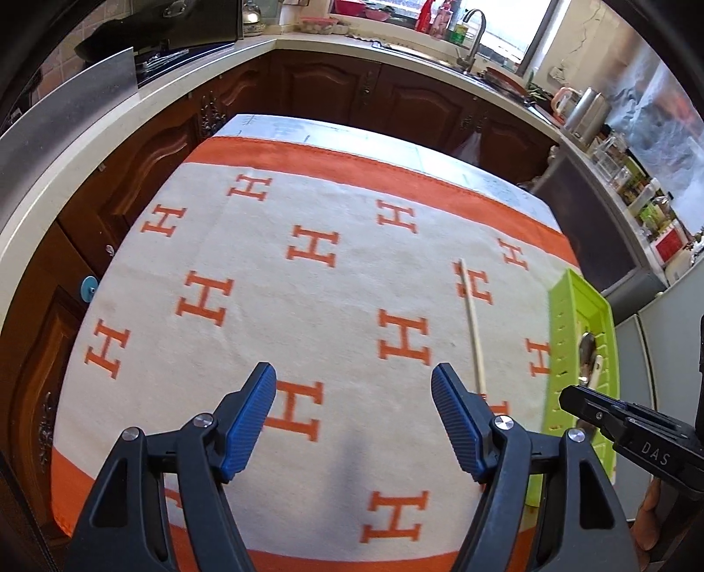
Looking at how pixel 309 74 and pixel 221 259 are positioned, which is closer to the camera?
pixel 221 259

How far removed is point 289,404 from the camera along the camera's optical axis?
7.11 inches

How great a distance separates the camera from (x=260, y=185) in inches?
11.18

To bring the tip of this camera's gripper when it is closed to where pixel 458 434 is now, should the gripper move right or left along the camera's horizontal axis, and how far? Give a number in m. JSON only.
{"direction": "right", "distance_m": 0.038}

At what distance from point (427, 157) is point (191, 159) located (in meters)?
0.371

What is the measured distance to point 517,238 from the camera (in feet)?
1.117

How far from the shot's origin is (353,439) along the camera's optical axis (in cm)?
17.7

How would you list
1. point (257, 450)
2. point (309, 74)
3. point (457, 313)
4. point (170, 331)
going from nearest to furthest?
1. point (257, 450)
2. point (170, 331)
3. point (457, 313)
4. point (309, 74)

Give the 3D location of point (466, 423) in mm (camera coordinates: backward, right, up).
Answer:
(-77, 38, -42)

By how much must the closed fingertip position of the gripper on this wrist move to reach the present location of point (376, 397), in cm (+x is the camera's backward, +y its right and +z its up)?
(-6.5, 2.0, -4.1)

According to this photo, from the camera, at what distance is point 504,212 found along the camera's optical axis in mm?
367

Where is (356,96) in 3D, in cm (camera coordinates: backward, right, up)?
(-70.7, 2.1, 66.3)

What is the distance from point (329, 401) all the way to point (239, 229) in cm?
18.1

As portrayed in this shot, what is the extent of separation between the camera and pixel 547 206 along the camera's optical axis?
0.453m

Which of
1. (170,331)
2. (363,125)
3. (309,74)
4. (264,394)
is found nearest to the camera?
(264,394)

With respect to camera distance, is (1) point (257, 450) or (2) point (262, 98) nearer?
(1) point (257, 450)

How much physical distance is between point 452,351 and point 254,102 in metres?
0.846

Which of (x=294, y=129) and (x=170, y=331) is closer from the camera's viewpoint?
(x=170, y=331)

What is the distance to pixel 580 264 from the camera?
24.20 inches

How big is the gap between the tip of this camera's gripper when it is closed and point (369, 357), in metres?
0.083

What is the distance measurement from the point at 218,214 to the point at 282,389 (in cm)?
19.1

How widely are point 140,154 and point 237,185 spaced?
8.27 inches

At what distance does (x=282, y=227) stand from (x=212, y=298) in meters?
0.100

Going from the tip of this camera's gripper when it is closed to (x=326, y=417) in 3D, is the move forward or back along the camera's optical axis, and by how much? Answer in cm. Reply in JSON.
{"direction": "forward", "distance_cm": 5.0}

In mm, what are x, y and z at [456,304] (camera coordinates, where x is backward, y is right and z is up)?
(-254, 105, -6)

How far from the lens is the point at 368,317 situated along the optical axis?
0.228 meters

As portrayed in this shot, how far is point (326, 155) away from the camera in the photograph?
0.337 m
